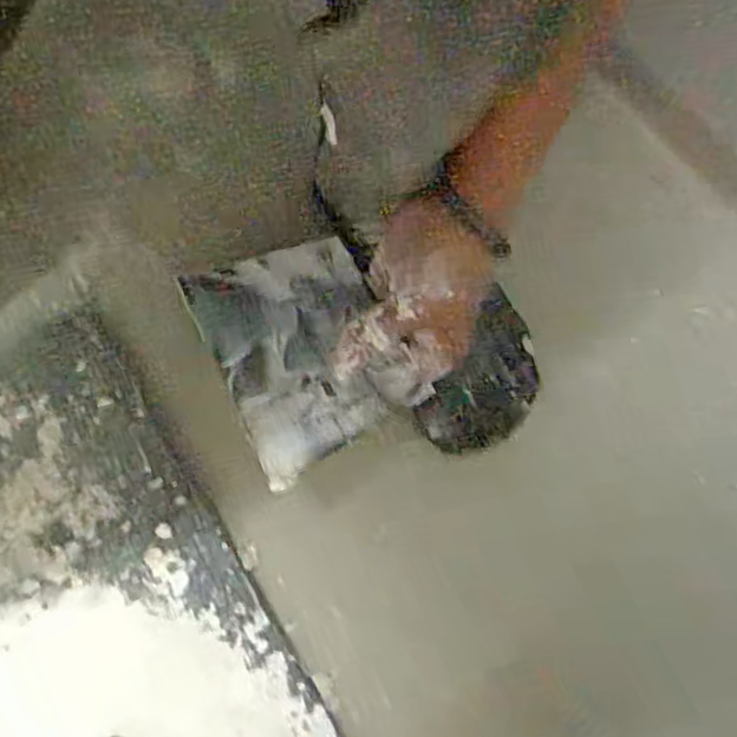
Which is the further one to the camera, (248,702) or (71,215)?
(71,215)

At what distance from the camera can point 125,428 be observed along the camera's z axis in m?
0.445

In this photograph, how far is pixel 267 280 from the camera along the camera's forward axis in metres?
0.432

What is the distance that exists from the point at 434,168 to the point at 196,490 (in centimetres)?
23.3

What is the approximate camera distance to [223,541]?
16.82 inches

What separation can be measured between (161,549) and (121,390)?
0.337 ft

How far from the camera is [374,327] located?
0.385m

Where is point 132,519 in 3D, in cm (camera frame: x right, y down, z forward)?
(-13.6, 8.7, 42.5)

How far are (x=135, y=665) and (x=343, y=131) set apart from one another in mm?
305

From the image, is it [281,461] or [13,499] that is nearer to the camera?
[281,461]

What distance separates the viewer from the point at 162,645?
1.325 ft

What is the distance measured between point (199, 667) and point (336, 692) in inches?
3.04

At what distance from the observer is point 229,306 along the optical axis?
0.420m

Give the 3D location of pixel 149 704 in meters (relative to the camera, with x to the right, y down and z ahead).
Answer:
(-0.117, 0.180, 0.393)

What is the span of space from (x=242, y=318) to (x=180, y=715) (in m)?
0.217

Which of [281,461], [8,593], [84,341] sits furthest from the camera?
[84,341]

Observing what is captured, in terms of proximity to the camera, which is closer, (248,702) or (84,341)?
(248,702)

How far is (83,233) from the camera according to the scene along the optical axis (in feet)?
1.619

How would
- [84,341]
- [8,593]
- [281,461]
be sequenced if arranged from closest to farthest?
[281,461]
[8,593]
[84,341]

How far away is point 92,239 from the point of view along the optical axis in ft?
1.624

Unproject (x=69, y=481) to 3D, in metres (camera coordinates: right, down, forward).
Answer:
(-0.176, 0.066, 0.432)

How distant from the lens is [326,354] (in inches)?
15.79

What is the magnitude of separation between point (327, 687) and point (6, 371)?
0.272 meters
